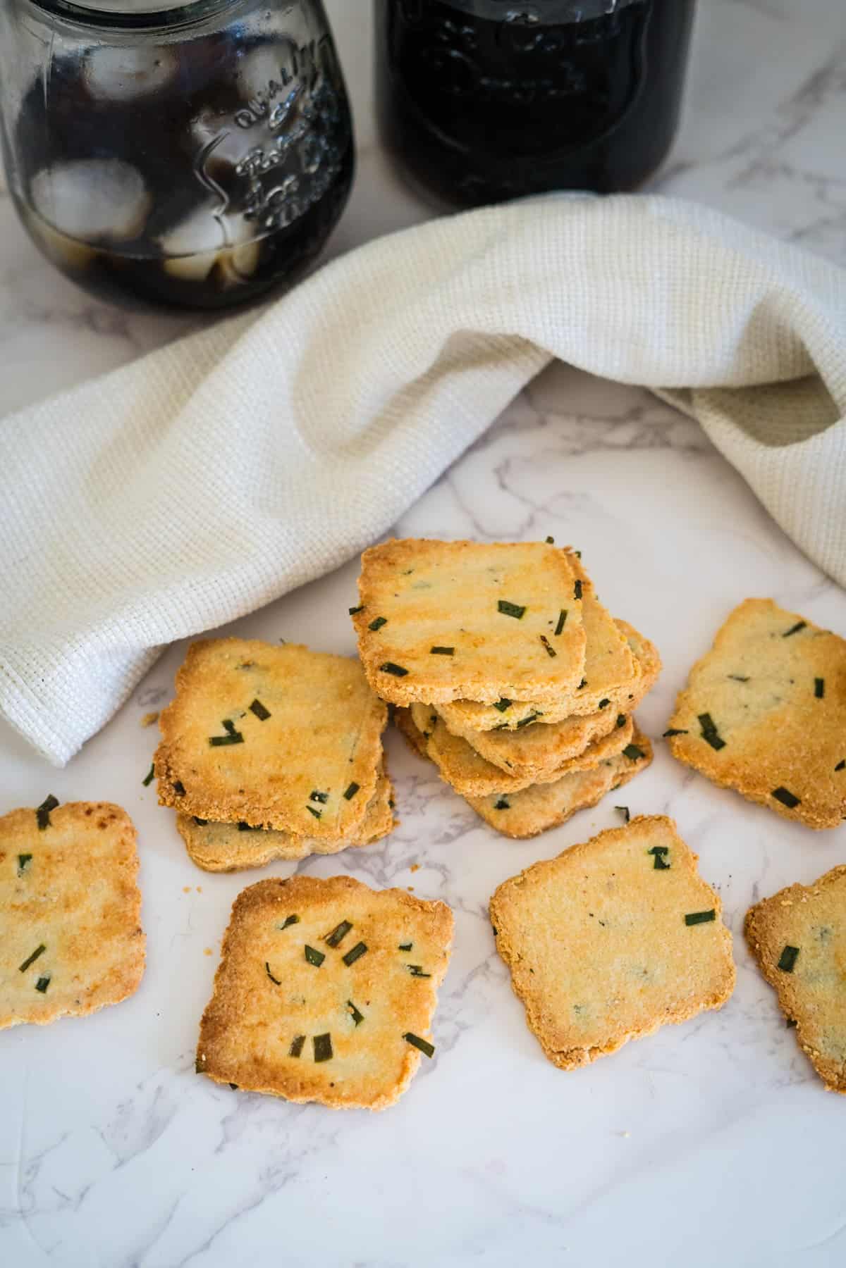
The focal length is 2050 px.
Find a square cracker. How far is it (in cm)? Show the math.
Pixel: (323, 993)
Endpoints: (209, 1077), (445, 904)
Apparent size = √((445 - 209)² + (1077 - 904)²) = 293 px
Physical size ≈ 6.9 cm
Depth = focal length × physical size / apparent size = 2050 × 6.9 / 293 = 48.3 cm
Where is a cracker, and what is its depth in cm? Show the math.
Pixel: (612, 940)
Endpoints: (528, 1011), (695, 874)
Apparent size = √((695 - 528)² + (1011 - 874)²) = 216 px
Physical size ≈ 5.1 cm
Depth = focal length × physical size / apparent size = 2050 × 5.1 / 216 = 48.4 cm
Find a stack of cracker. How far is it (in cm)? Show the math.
Pixel: (506, 675)
Endpoints: (379, 545), (618, 786)
Apparent size = √((618 - 379)² + (786 - 545)²) = 339 px
Physical size ≈ 8.3 cm
Depth = focal length × physical size / apparent size = 2050 × 8.3 / 339 = 50.2 cm
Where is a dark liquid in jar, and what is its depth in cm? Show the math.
Pixel: (187, 170)
Endpoints: (14, 193), (352, 147)
Apparent size = √((352 - 14)² + (193 - 147)²) = 341 px
Physical size ≈ 8.7 cm
Depth = focal length × physical size / apparent size = 2050 × 8.7 / 341 = 52.3 cm
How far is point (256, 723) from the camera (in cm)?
51.4
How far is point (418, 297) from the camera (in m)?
0.551
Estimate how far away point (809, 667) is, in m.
0.525
